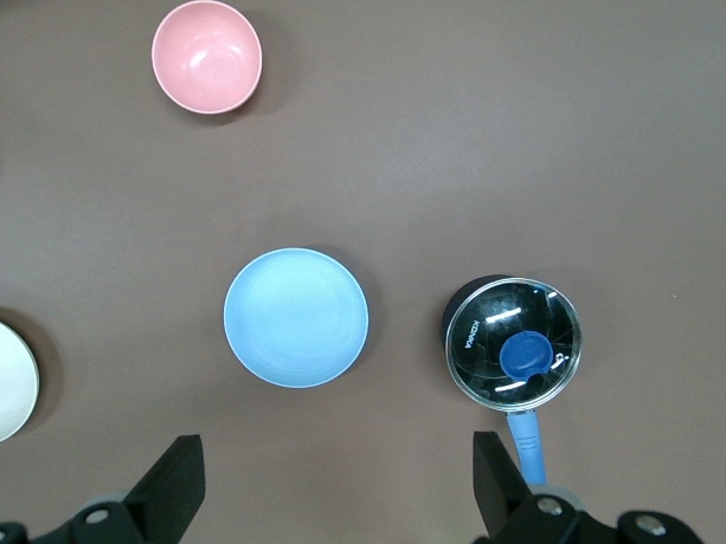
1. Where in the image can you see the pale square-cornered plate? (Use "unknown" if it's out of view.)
unknown
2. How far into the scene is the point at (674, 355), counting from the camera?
The distance from the camera to the point at (674, 355) is 25.4 inches.
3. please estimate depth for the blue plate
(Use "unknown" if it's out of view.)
The camera sees the blue plate at a depth of 26.0 inches.
